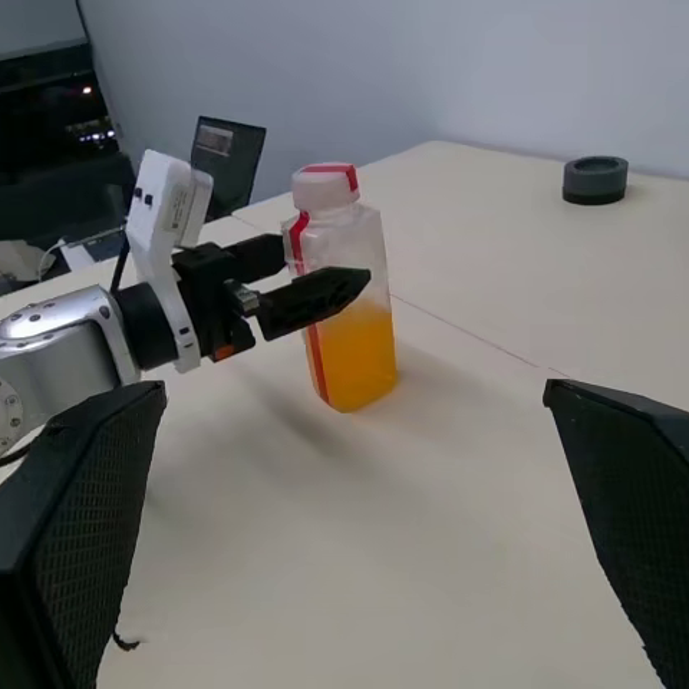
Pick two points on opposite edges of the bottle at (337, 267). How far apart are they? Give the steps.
Physical span ≈ 15.6 cm
Edge pixels: (323, 163), (358, 408)
Apparent span = √((358 - 323)² + (408 - 163)²) = 247 px
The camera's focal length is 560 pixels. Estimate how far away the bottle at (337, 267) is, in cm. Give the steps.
Distance from the camera = focal length · physical span / apparent span = 560 · 15.6 / 247 = 35.4 cm
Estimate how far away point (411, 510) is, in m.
0.29
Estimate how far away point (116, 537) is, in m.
0.08
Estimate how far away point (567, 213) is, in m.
0.57
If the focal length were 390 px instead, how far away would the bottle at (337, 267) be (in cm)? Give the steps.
Distance from the camera = focal length · physical span / apparent span = 390 · 15.6 / 247 = 24.6 cm
